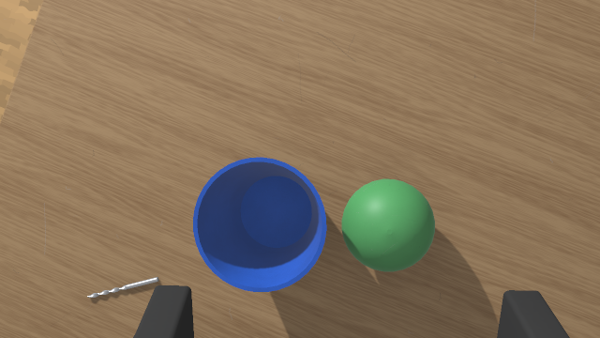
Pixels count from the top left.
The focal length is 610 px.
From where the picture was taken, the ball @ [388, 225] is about 16.0in away.
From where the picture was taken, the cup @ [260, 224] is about 18.8in away.
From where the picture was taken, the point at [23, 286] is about 20.0in away.
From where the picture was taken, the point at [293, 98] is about 18.7in away.
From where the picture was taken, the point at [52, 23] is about 19.5in away.
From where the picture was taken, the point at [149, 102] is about 19.2in away.
